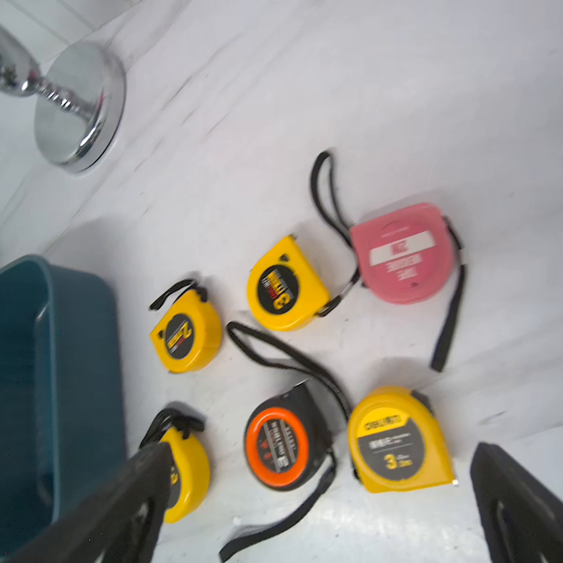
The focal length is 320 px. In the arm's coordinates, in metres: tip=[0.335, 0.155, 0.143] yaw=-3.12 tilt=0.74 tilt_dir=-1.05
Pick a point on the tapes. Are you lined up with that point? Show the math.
Tapes: at (400, 438)
Where the gripper would land if lowered straight down: (392, 402)
Gap right in the image ≈ 0.004 m
Gap up in the image ≈ -0.019 m
Image right, in the arm's axes = (cos(yaw), sin(yaw)) = (cos(-3.12), sin(-3.12)) = (-1.000, -0.022)
Image up, in the arm's axes = (-sin(yaw), cos(yaw)) = (0.022, -1.000)
Move = gap right · image right + gap up · image up = 0.004 · (-1.000, -0.022) + (-0.019) · (0.022, -1.000) = (-0.004, 0.019) m
Target = tip + move = (0.335, 0.155) + (-0.004, 0.019) = (0.331, 0.174) m
Length of the move = √((-0.004)² + 0.019²) = 0.019 m
Lined up (within 0.02 m)? 0.019 < 0.02, so yes
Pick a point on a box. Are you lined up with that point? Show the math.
Box: at (5, 389)
Where the gripper would land if lowered straight down: (392, 402)
Gap right in the image ≈ -0.421 m
Gap up in the image ≈ -0.020 m, after correcting for the viewing angle (in raw pixels, the point is above the landing spot)
Image right, in the arm's axes = (cos(yaw), sin(yaw)) = (cos(-3.12), sin(-3.12)) = (-1.000, -0.022)
Image up, in the arm's axes = (-sin(yaw), cos(yaw)) = (0.022, -1.000)
Move = gap right · image right + gap up · image up = -0.421 · (-1.000, -0.022) + (-0.020) · (0.022, -1.000) = (0.421, 0.029) m
Target = tip + move = (0.335, 0.155) + (0.421, 0.029) = (0.756, 0.184) m
Length of the move = √(0.421² + 0.029²) = 0.422 m
Lined up (within 0.02 m)? 0.422 ≥ 0.02, so no
